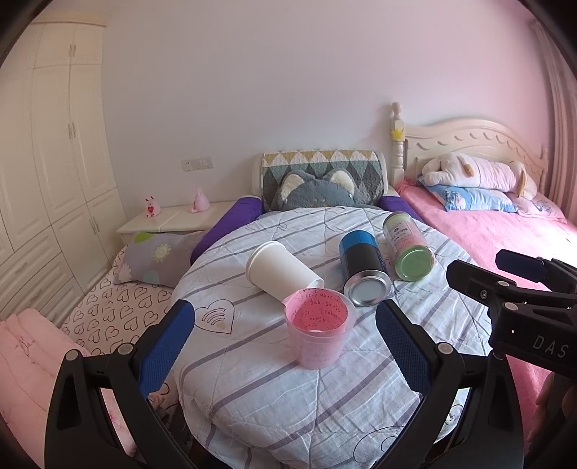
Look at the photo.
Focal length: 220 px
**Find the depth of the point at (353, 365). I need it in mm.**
203 millimetres

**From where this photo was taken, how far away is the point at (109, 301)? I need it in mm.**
916 millimetres

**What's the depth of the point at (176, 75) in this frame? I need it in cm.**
112.8 centimetres

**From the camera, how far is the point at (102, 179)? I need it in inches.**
56.1 inches

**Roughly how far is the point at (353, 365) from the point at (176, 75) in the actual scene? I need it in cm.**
178.6 centimetres

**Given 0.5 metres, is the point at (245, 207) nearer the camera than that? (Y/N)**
N

